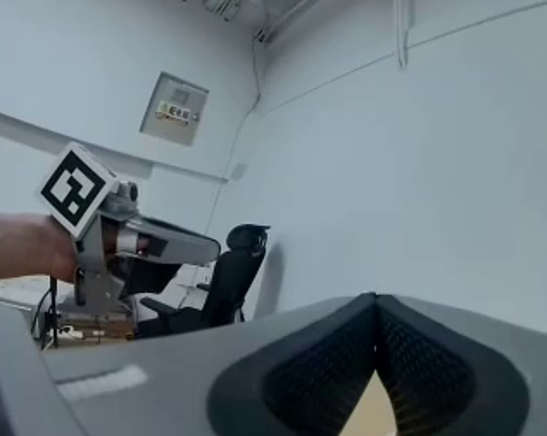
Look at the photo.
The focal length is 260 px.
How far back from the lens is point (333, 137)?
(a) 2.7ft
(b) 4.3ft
(b)
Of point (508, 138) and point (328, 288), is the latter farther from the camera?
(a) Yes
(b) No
(a)
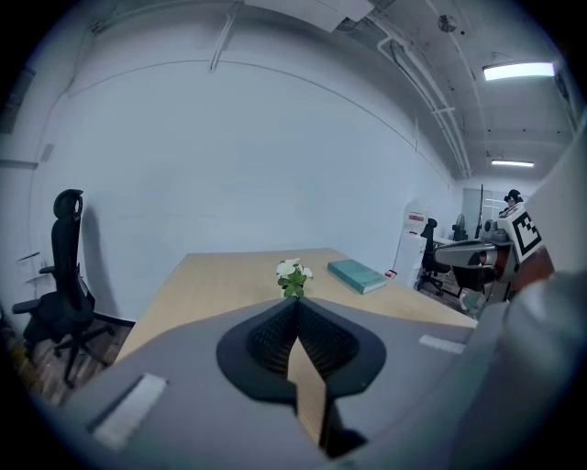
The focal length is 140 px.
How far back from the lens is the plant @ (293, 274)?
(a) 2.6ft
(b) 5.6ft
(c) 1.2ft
(c)
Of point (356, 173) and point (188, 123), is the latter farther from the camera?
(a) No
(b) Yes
(a)
